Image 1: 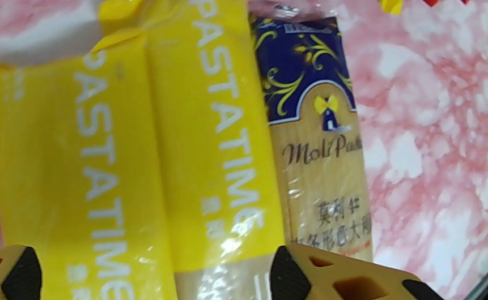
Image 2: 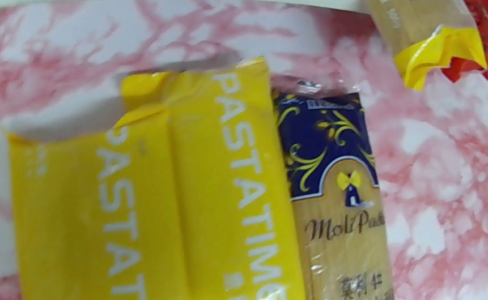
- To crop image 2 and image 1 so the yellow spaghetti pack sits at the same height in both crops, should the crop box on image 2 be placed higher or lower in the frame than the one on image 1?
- lower
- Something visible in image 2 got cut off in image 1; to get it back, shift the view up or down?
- up
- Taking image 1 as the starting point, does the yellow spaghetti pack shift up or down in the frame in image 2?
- down
